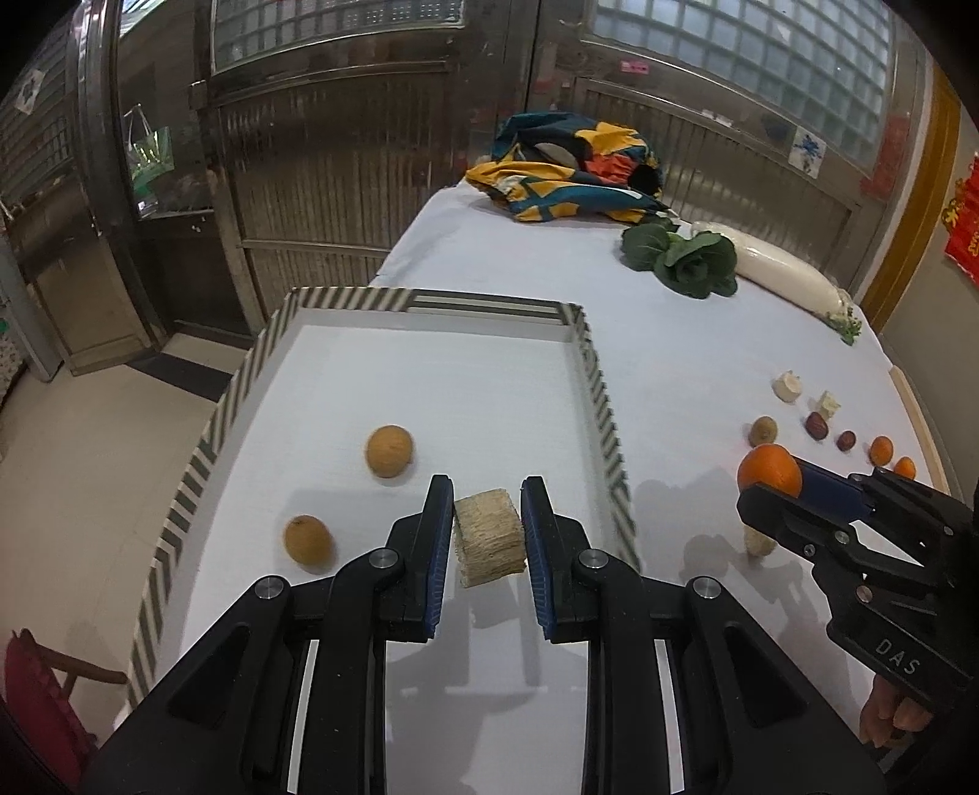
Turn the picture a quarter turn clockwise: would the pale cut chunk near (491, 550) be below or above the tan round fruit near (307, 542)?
below
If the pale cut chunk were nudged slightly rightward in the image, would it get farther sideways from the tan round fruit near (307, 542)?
yes
